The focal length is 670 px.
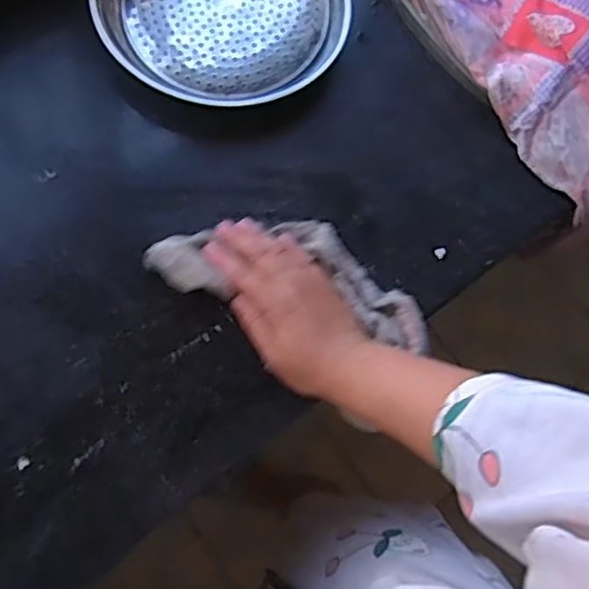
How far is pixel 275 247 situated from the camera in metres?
0.539

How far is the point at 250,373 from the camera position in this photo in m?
0.541

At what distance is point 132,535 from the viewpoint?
0.496 metres

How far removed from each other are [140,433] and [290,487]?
774mm

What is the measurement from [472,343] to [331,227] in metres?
0.894

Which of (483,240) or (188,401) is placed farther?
(483,240)

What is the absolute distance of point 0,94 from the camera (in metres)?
0.545

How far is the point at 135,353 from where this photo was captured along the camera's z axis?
0.525 m

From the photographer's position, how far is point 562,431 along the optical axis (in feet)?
1.304

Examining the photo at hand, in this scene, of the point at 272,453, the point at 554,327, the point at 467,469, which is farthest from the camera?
the point at 554,327

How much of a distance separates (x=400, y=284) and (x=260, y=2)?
28.6cm

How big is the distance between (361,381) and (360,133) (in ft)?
0.759

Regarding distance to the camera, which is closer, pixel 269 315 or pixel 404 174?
pixel 269 315

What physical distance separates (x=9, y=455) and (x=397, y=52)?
479 millimetres

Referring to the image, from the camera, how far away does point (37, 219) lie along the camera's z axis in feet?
1.724

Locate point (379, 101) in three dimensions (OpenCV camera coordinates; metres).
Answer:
(0.076, -0.174, 0.603)

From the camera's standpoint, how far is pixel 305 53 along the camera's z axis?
59.3 centimetres

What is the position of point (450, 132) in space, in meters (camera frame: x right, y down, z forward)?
(0.138, -0.144, 0.603)

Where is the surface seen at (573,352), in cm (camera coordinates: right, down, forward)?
(55.6, 11.2, 144.1)

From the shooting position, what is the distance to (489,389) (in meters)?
0.439

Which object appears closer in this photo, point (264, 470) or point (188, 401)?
point (188, 401)

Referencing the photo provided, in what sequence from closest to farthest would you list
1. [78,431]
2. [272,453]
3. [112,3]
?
1. [78,431]
2. [112,3]
3. [272,453]

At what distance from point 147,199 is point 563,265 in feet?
3.755
